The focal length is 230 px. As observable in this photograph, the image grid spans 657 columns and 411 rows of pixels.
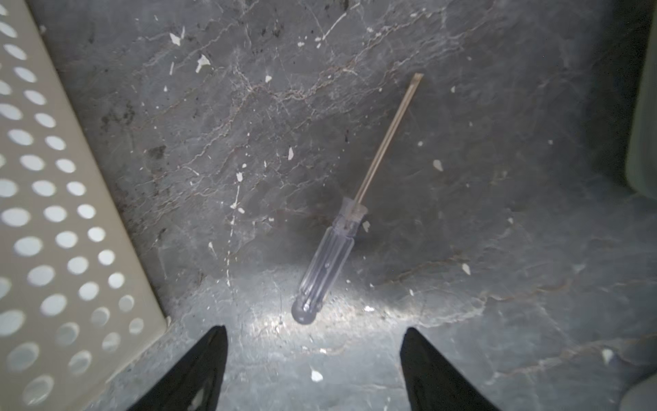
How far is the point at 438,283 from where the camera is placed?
13.4 cm

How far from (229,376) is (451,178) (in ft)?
0.44

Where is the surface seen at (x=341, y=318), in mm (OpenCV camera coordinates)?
(12, 66, 146)

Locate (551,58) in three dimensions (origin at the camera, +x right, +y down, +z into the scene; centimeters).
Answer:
(11.7, -7.0, 11.7)

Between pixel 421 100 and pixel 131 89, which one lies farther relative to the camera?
pixel 131 89

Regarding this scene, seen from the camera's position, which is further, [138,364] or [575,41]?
[138,364]

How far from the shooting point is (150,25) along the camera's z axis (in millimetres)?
152

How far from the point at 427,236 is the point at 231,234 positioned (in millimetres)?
123

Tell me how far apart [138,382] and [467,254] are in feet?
0.82

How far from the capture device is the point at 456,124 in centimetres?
12.6

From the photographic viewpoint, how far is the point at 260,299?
0.504ft

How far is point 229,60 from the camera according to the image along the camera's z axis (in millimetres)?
145

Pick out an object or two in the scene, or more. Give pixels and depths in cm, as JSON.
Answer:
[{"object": "screwdriver", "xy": [327, 263], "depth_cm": 14.5}, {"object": "dark floor", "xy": [498, 249], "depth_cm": 12.8}, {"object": "bin", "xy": [53, 213], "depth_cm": 12.7}]

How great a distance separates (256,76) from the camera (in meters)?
0.14

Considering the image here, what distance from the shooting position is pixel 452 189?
12.9 cm

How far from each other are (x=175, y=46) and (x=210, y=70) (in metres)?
0.03

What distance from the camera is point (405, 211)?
0.13 metres
